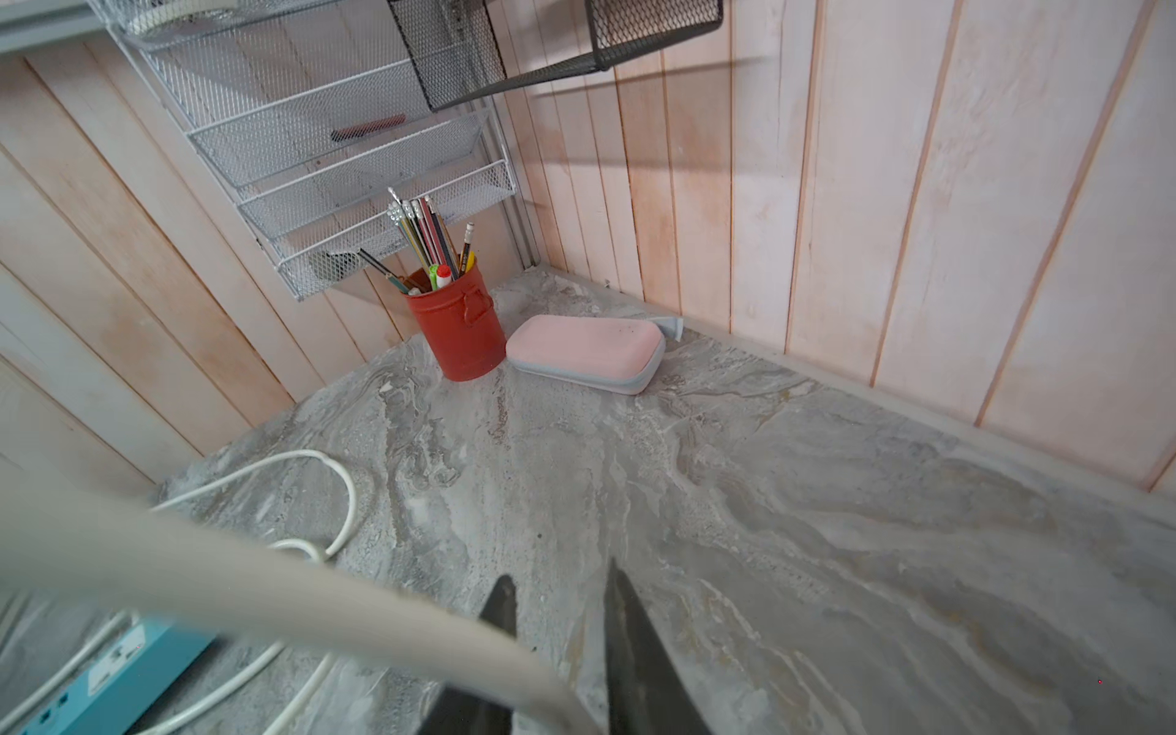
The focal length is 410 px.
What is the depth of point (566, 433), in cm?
39.0
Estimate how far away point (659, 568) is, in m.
0.270
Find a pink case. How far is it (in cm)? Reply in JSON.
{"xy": [587, 351], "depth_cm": 41.6}
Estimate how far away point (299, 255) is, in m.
0.487
